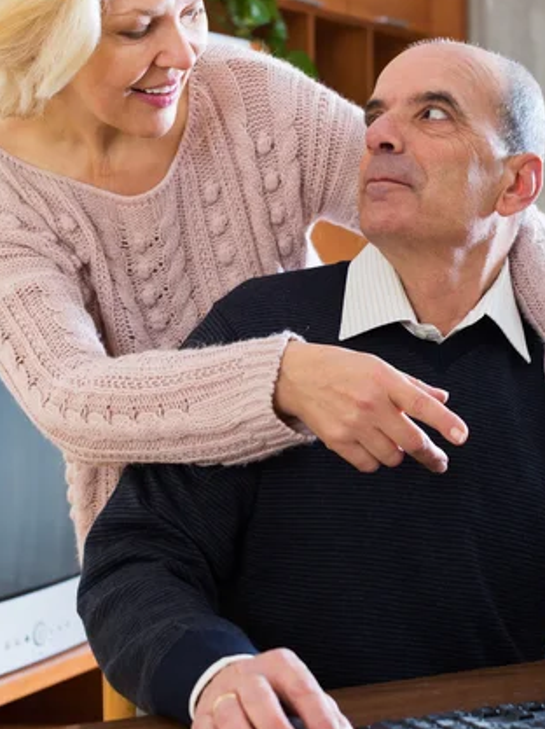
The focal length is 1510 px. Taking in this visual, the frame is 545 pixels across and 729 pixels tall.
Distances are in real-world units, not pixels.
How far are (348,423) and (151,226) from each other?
2.27 ft

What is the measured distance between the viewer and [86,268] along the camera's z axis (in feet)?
6.06

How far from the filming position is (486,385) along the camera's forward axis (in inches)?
65.1

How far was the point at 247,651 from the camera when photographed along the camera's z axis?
49.2 inches

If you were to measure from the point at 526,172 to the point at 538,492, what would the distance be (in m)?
0.37

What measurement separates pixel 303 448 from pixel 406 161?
0.35 metres

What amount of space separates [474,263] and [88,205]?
473mm

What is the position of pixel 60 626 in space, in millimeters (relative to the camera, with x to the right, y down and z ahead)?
(-409, 505, 2949)

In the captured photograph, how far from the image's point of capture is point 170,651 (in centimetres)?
125

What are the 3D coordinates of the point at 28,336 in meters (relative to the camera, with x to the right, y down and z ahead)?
(-0.26, -0.03, 1.62)

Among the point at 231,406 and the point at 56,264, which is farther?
the point at 56,264

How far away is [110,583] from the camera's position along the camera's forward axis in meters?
1.41

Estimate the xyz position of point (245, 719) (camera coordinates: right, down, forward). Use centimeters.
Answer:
(-2, 25, 108)

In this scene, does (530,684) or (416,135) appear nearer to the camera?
(530,684)

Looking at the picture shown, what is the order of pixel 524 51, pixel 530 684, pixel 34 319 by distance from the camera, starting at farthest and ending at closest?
pixel 524 51, pixel 34 319, pixel 530 684

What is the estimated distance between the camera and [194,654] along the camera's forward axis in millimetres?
1226

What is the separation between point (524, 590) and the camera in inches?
63.4

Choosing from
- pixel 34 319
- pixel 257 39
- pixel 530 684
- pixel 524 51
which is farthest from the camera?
pixel 524 51

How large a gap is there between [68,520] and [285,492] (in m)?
1.48

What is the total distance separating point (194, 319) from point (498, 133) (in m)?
0.45

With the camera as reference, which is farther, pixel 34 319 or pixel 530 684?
pixel 34 319

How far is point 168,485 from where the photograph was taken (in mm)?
1550

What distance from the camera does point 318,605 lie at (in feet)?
5.09
